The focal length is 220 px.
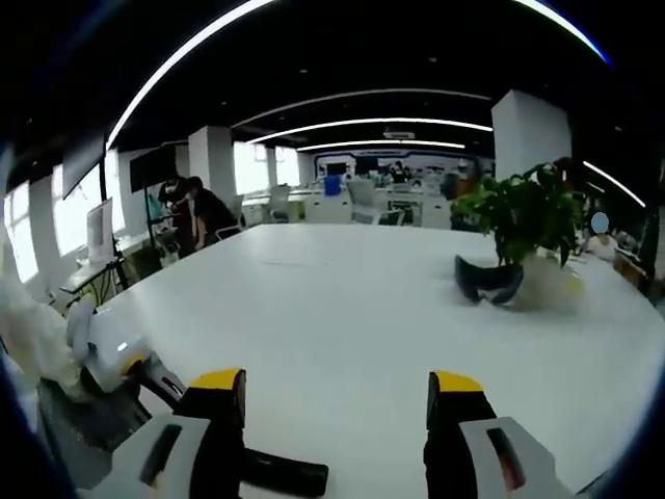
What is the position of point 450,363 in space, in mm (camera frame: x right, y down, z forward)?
(173, 146, 272)

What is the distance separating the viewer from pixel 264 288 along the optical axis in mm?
532

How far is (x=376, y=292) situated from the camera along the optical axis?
0.484m

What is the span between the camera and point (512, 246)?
0.360m

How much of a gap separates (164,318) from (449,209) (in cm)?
266.4

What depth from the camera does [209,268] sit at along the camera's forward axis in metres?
0.683

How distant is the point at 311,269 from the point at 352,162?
472.7cm

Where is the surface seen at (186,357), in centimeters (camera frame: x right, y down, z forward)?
(-26.2, 16.1, 29.9)

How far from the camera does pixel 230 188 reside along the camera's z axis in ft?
11.257

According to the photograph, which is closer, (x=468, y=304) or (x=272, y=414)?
(x=272, y=414)

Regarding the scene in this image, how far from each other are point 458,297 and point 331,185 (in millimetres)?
3058

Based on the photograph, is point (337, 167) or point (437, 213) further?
point (337, 167)

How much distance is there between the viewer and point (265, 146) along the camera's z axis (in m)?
4.460

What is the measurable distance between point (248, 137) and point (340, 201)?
3113mm

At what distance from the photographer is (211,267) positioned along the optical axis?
2.286 feet

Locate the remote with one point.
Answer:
(281, 473)

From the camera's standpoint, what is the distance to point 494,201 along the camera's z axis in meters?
0.410

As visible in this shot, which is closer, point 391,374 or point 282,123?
point 391,374
